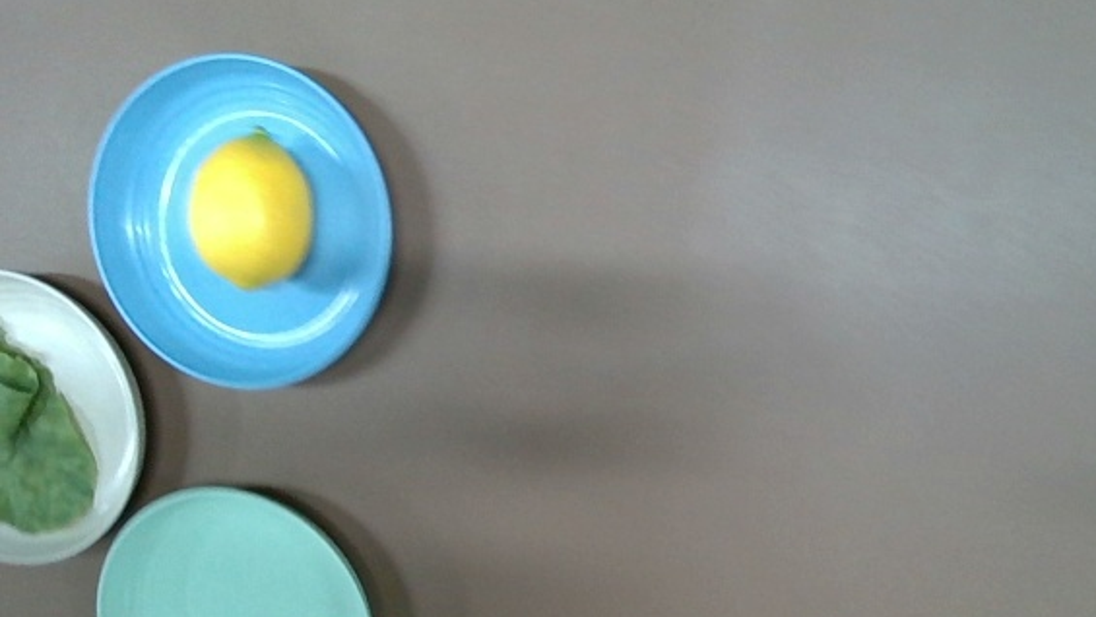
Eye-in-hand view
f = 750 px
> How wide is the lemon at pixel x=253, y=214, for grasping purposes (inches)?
I'd put it at 2.7 inches.
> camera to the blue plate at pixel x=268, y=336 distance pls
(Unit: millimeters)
That's 473 millimeters.
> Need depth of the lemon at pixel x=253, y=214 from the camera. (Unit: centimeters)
Close to 41.2 centimeters.
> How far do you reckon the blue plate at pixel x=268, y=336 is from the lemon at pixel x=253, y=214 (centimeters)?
Around 9.1 centimeters, point to point.
